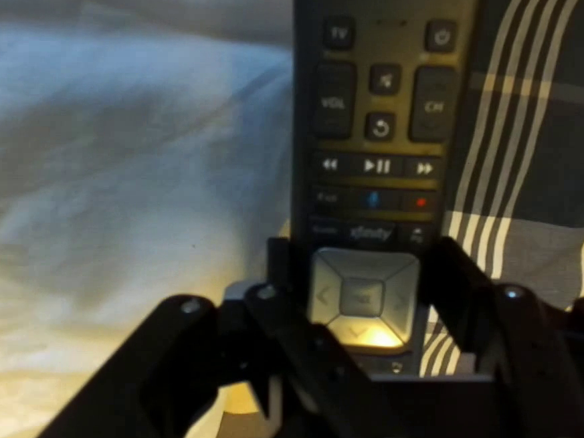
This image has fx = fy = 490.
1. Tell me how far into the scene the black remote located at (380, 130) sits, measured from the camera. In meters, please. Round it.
0.14
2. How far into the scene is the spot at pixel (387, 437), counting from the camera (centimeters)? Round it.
7
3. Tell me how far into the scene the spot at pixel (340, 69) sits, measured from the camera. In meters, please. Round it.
0.13
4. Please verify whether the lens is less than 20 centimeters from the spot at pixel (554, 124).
No
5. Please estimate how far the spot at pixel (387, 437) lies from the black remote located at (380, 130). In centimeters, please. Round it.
9
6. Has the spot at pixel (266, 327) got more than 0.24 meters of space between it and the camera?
No
